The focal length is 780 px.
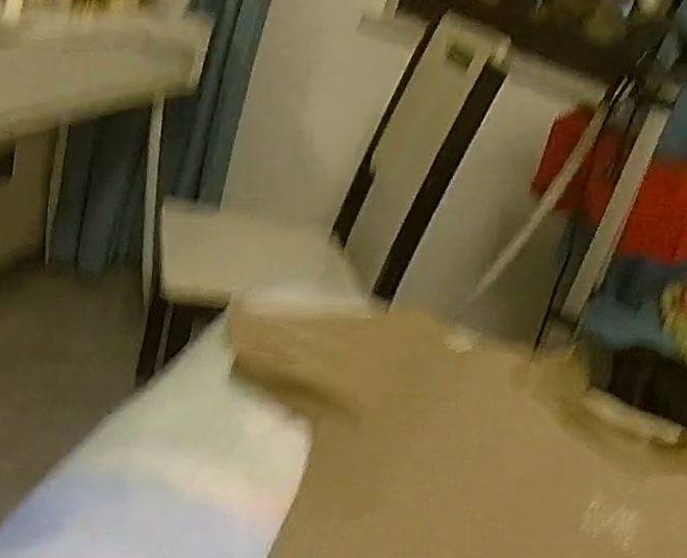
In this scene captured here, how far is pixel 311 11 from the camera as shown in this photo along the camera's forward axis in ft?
6.186

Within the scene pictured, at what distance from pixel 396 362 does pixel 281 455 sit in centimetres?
18.2

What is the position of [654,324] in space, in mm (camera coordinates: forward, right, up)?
(1549, 650, -79)

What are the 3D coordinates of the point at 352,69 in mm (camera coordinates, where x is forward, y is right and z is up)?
(1905, 14, 529)

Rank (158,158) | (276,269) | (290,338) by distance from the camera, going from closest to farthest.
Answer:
1. (290,338)
2. (276,269)
3. (158,158)

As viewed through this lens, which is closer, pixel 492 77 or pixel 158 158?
pixel 492 77

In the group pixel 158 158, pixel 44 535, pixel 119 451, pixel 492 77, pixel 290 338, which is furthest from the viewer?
pixel 158 158

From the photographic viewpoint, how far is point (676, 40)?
4.115ft

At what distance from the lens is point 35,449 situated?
146.5 centimetres

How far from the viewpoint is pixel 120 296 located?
206.3cm

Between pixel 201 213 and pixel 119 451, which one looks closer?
pixel 119 451

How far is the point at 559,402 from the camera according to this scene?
74.6 cm

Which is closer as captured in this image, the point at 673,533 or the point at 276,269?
the point at 673,533

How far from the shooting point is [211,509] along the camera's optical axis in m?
0.529

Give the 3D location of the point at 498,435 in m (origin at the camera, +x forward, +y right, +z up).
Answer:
(0.690, 0.141, -0.141)

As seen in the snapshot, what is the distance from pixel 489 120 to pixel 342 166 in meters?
0.389

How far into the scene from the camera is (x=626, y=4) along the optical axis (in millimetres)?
1742

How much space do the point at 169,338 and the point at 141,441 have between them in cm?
106.4

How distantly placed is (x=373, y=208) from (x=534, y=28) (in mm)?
692

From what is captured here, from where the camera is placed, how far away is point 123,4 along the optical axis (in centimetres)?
163.7

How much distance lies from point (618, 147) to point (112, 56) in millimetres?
958

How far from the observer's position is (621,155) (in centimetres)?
121.5

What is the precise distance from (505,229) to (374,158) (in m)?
0.438
